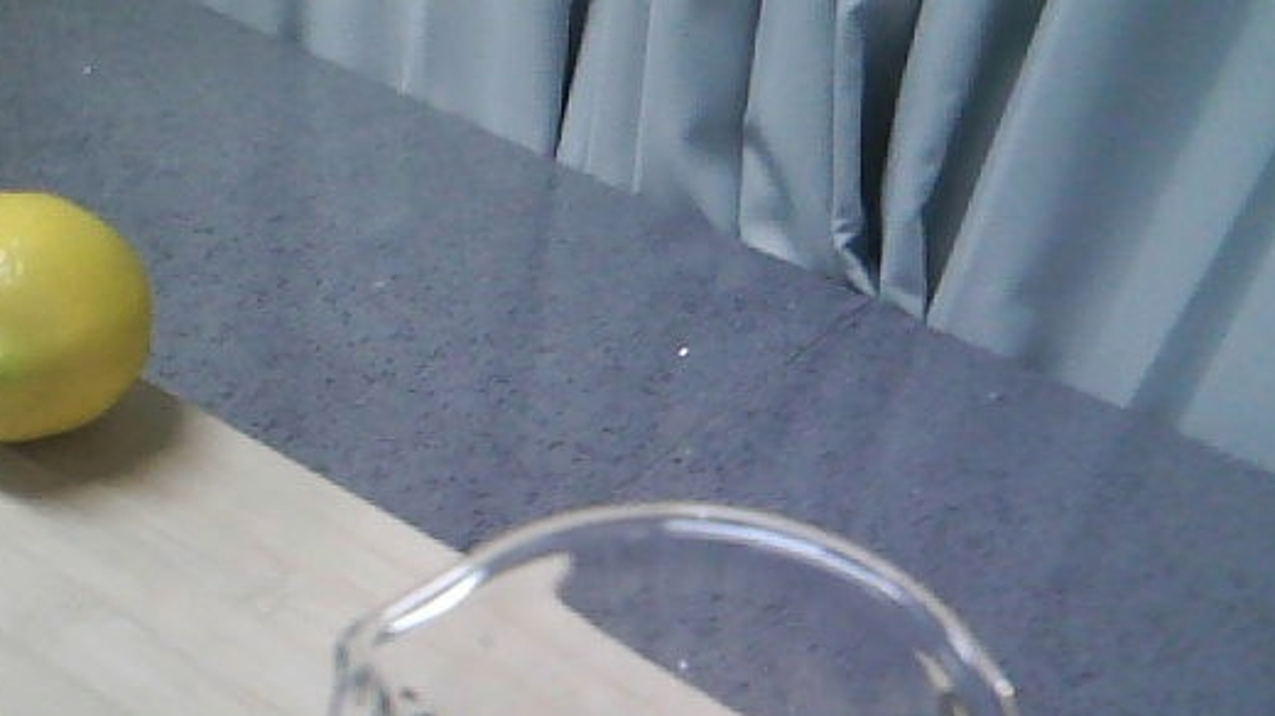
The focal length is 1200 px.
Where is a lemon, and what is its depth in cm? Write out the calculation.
Location: (18, 300)
Edge pixels: (18, 192), (18, 440)
Apparent span = 440 - 192 = 248 px
Physical span ~ 6.6 cm
Depth = focal length * physical span / apparent span = 1200 * 6.6 / 248 = 31.9 cm
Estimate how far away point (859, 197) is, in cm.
59.6
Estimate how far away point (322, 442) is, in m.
0.41
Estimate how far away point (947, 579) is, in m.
0.42
